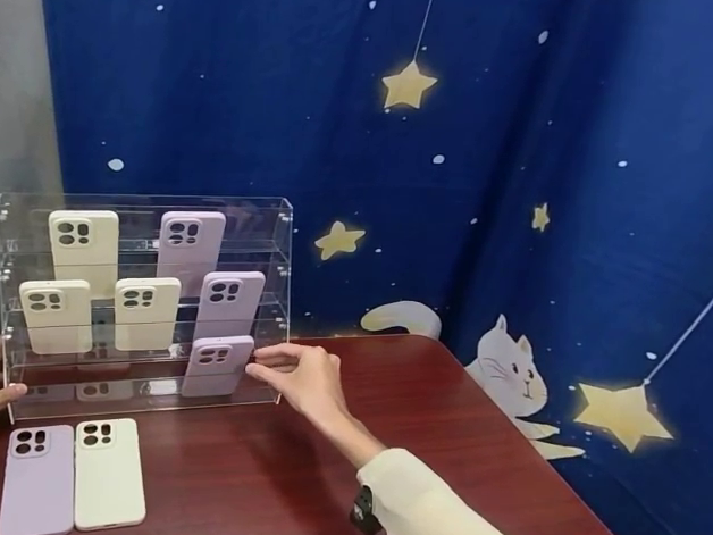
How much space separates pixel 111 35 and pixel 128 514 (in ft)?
1.871

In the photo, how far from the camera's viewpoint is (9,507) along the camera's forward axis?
19.21 inches

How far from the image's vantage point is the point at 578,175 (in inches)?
28.86

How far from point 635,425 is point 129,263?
0.657 m

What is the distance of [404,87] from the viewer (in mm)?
714

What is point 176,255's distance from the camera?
0.620 meters

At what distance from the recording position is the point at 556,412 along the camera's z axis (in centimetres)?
77.8

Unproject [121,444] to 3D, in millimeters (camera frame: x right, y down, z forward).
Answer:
(-280, 240, 599)

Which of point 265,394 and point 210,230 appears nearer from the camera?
point 210,230

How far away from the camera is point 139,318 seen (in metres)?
0.613

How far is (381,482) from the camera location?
500 millimetres

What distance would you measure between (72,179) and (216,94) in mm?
210

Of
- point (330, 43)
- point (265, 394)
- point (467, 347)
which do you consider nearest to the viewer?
point (330, 43)

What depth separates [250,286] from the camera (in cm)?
64.1

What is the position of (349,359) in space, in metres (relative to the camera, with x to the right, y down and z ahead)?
(-0.012, 0.168, 0.907)

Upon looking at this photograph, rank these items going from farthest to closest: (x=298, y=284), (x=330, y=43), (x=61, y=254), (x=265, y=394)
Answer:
(x=298, y=284)
(x=265, y=394)
(x=330, y=43)
(x=61, y=254)

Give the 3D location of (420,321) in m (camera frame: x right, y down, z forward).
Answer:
(0.107, 0.105, 0.977)

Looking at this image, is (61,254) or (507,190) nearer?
(61,254)

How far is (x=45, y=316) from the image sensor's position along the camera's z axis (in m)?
0.552

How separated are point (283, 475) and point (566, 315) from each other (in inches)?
16.36

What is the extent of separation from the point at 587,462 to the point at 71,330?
28.95 inches

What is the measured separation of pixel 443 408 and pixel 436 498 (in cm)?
36.6

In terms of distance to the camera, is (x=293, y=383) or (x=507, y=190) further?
(x=507, y=190)
